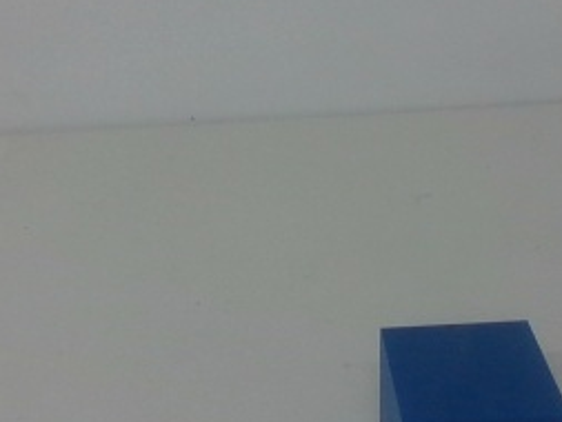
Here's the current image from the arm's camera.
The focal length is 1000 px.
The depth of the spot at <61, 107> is 62.2 centimetres.
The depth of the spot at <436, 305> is 44.1 centimetres.
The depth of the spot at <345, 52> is 61.4 centimetres.
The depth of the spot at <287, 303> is 44.7 centimetres.
